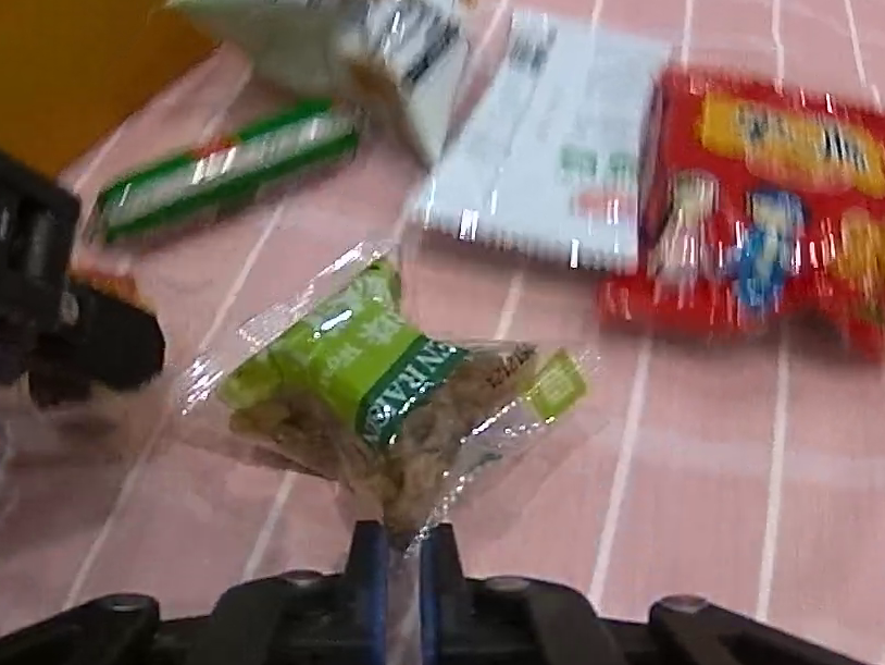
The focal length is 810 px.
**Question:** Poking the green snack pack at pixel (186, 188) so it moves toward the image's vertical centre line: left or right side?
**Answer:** Left.

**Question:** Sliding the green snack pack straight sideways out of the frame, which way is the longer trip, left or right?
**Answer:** Right.

